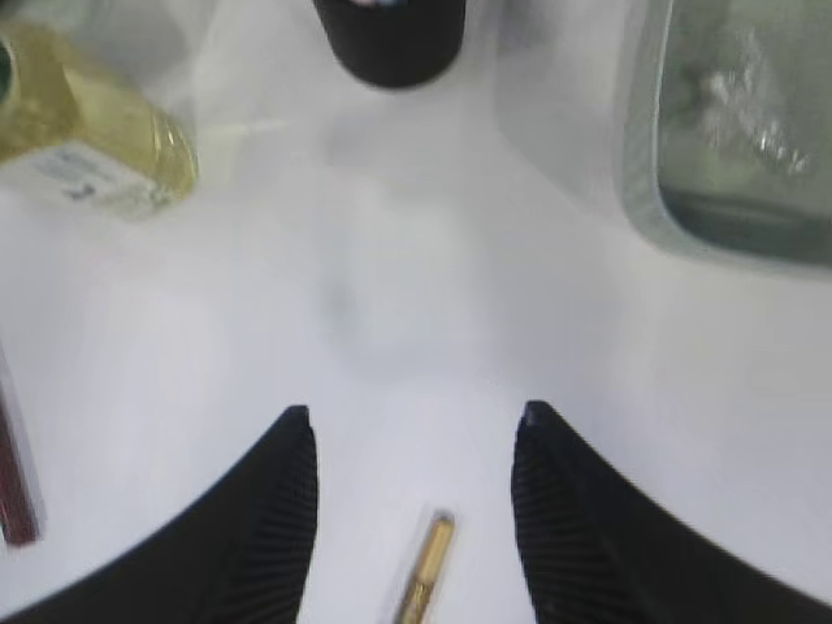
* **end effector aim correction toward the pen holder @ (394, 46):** 0.004m left; 0.051m up
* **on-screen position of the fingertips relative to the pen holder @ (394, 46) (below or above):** below
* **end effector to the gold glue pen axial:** 0.149m
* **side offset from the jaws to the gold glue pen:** 0.012m right
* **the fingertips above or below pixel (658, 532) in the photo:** above
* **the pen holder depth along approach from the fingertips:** 0.232m
